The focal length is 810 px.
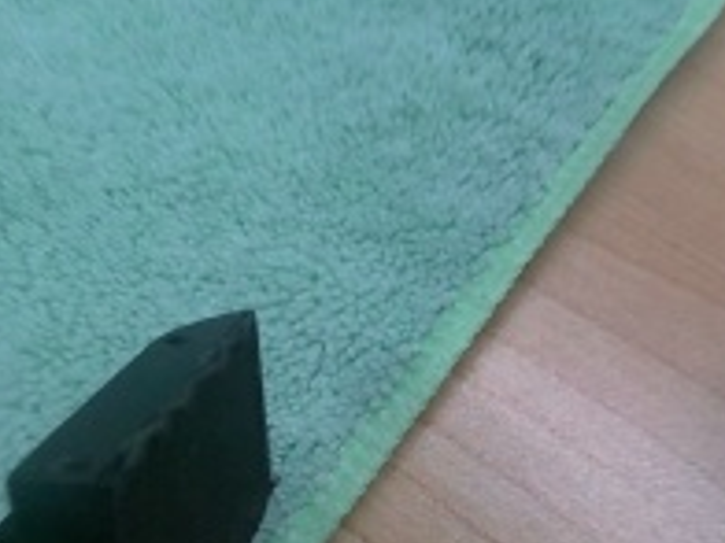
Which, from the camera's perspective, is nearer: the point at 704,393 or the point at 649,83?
the point at 704,393

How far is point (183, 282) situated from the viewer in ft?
0.388

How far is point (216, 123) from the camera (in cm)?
14.7

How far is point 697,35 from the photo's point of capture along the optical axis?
13.8 centimetres

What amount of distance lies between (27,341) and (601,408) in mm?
79

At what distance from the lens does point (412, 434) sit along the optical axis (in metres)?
0.116

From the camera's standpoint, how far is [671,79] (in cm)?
13.8

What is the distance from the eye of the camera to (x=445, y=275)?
0.127 metres

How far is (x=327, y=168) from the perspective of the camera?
140 millimetres

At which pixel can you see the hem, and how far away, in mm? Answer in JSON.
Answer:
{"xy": [493, 282], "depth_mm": 125}

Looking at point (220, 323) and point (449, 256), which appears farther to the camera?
point (449, 256)

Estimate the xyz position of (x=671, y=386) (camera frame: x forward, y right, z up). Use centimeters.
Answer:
(11.2, 4.5, -1.7)

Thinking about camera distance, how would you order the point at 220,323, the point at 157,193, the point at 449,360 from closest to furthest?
the point at 220,323
the point at 449,360
the point at 157,193

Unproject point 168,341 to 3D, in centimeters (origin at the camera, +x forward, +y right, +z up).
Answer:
(8.9, -2.0, -0.8)

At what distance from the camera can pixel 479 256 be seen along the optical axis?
0.128 meters

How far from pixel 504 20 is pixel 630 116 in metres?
0.030

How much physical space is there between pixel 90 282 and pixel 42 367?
0.047 feet

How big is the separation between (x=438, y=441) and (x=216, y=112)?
2.83 inches
